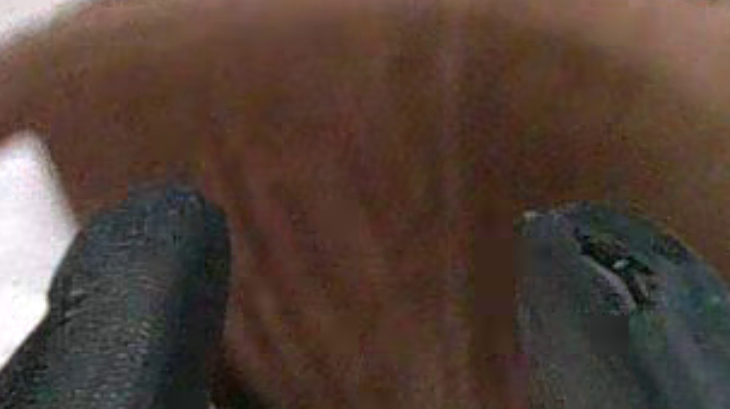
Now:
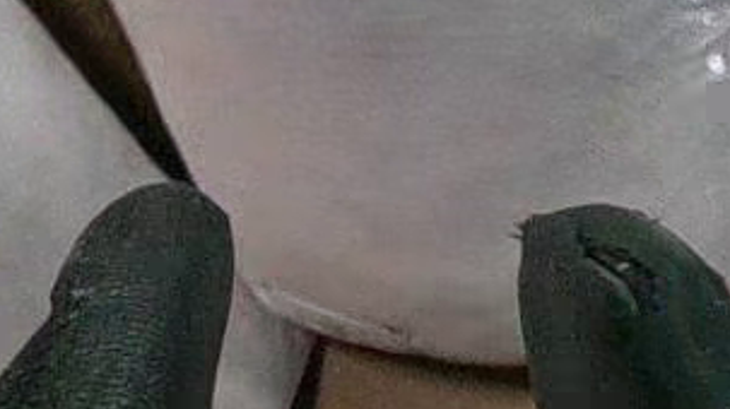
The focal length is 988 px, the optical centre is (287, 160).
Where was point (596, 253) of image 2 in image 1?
on the gripper
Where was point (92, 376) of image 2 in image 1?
on the gripper
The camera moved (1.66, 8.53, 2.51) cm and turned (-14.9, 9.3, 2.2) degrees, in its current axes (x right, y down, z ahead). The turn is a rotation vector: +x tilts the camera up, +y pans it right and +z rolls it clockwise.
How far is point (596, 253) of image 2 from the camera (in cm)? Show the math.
Same point in image 1: it moves with the camera, so can't triangulate
Estimated depth ≈ 8.3 cm
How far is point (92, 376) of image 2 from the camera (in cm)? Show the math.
Same point in image 1: it moves with the camera, so can't triangulate
Estimated depth ≈ 6.6 cm
